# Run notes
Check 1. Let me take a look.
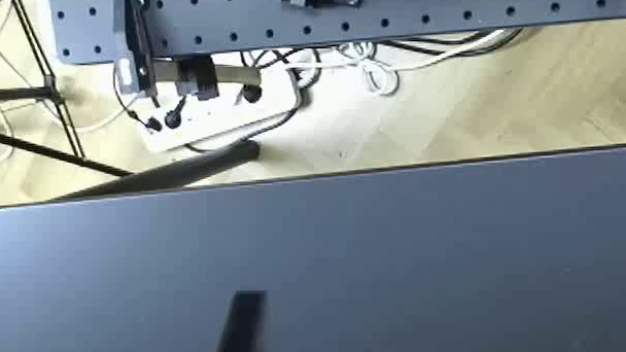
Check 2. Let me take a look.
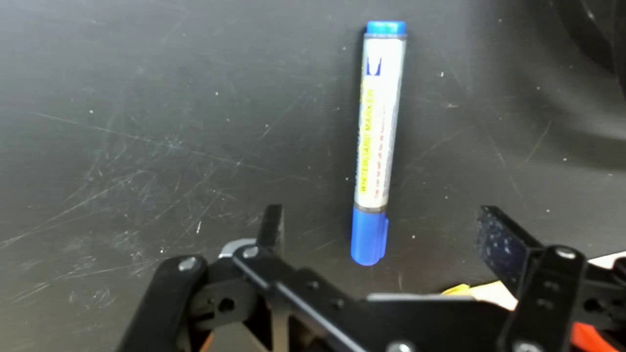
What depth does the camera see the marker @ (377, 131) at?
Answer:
Approx. 0.170 m.
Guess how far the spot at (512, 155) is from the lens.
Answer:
Approx. 0.194 m.
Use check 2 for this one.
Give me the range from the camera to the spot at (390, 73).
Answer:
Approx. 0.158 m.
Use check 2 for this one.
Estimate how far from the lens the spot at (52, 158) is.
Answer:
Approx. 0.194 m.
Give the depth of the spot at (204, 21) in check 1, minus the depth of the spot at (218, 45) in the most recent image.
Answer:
0.449 m.
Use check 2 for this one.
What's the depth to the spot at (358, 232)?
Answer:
Approx. 0.199 m.
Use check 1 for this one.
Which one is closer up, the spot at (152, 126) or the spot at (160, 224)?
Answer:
The spot at (160, 224).
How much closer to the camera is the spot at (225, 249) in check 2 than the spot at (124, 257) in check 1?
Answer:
0.464 m.
